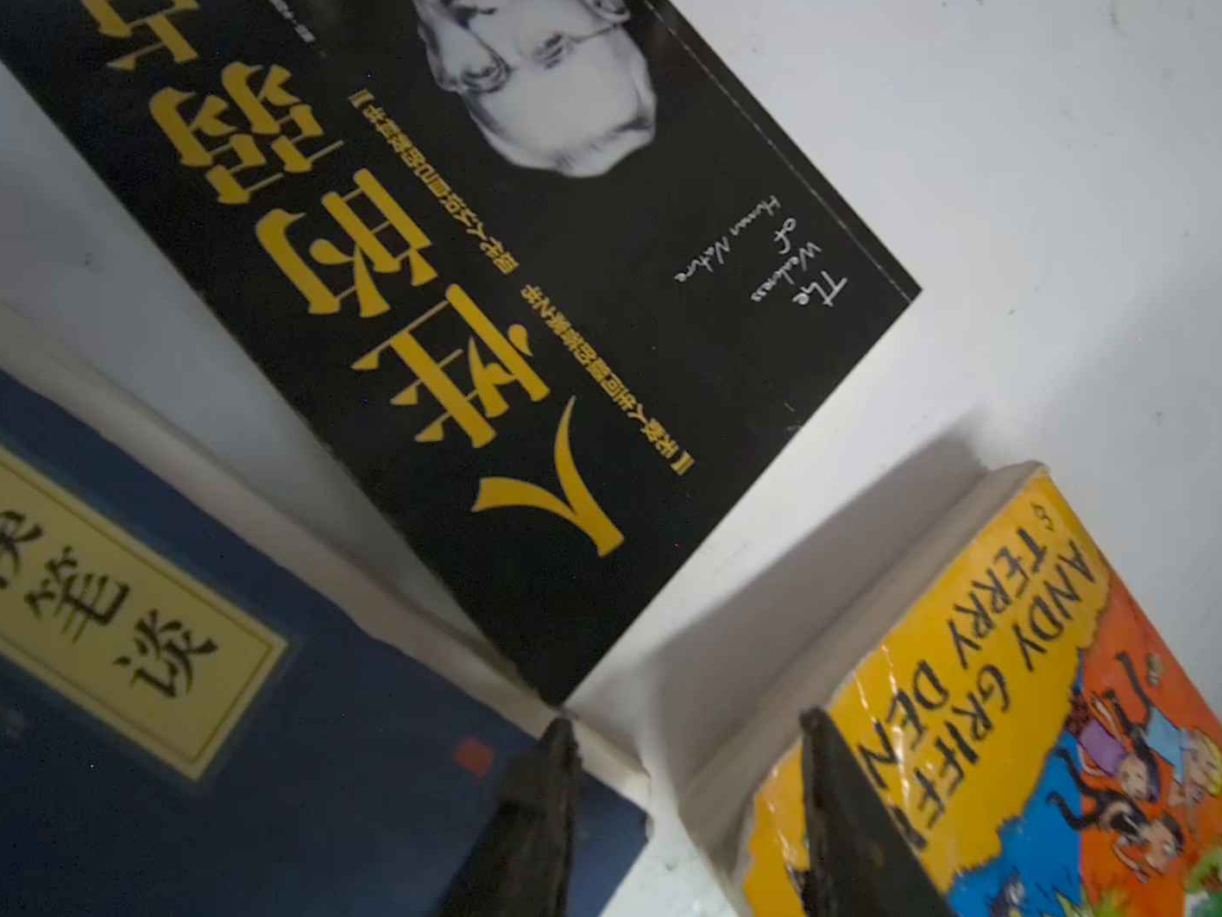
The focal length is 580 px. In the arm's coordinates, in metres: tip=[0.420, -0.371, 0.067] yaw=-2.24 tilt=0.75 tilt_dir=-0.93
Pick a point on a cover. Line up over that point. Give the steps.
Cover: at (453, 170)
Spot straight below the gripper: (633, 682)
Offset right in the picture ≈ -0.051 m
Offset up in the picture ≈ 0.121 m
Picture right, in the arm's axes = (cos(yaw), sin(yaw)) = (cos(-2.24), sin(-2.24)) = (-0.620, -0.784)
Picture up, in the arm's axes = (-sin(yaw), cos(yaw)) = (0.784, -0.620)
Move = offset right * picture right + offset up * picture up = -0.051 * (-0.620, -0.784) + 0.121 * (0.784, -0.620) = (0.126, -0.035) m
New position = tip + move = (0.420, -0.371) + (0.126, -0.035) = (0.546, -0.406) m
Length of the move = sqrt(0.126^2 + (-0.035)^2) = 0.131 m
Lined up before moving (within 0.02 m)? 0.131 >= 0.02, so no
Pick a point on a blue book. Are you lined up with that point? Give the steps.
Blue book: at (154, 753)
Spot straight below the gripper: (633, 682)
Offset right in the picture ≈ -0.098 m
Offset up in the picture ≈ -0.007 m
Picture right, in the arm's axes = (cos(yaw), sin(yaw)) = (cos(-2.24), sin(-2.24)) = (-0.620, -0.784)
Picture up, in the arm's axes = (-sin(yaw), cos(yaw)) = (0.784, -0.620)
Move = offset right * picture right + offset up * picture up = -0.098 * (-0.620, -0.784) + (-0.007) * (0.784, -0.620) = (0.055, 0.081) m
New position = tip + move = (0.420, -0.371) + (0.055, 0.081) = (0.475, -0.290) m
Length of the move = sqrt(0.055^2 + 0.081^2) = 0.098 m
Lined up (within 0.02 m)? 0.098 >= 0.02, so no
